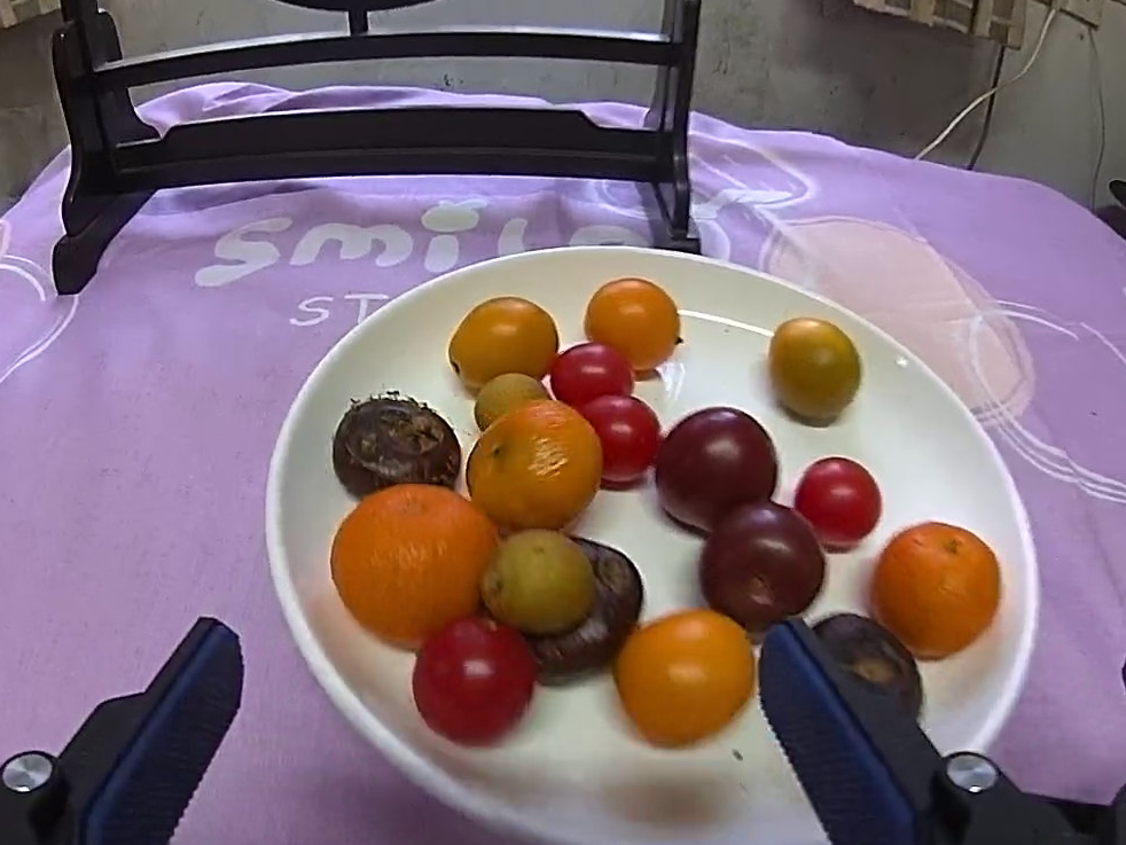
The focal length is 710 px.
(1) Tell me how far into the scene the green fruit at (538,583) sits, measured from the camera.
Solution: I'd say 165mm.
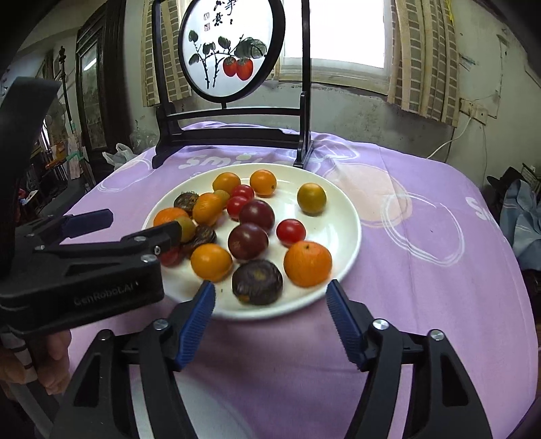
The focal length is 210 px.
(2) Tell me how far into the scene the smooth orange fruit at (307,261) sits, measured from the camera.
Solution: I'd say 174mm.
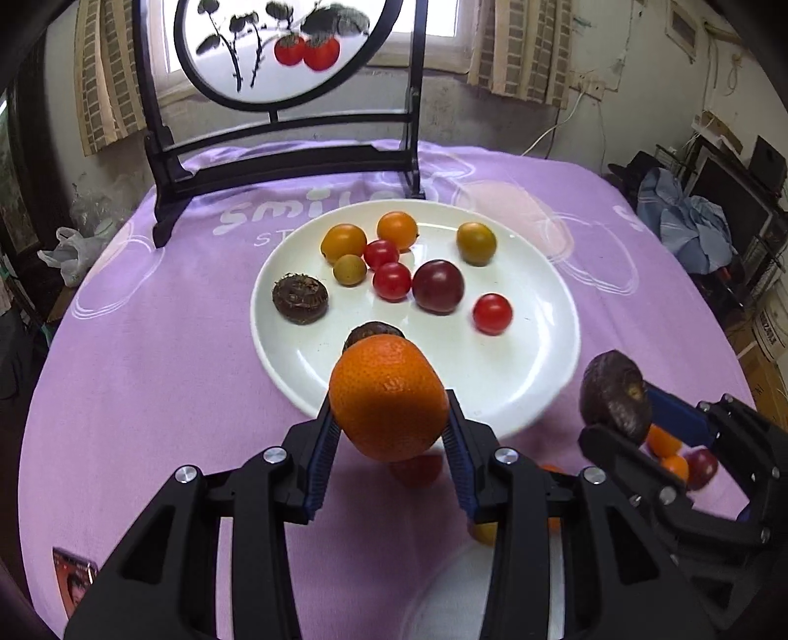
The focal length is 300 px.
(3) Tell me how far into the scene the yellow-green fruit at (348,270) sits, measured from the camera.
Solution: I'd say 246mm.
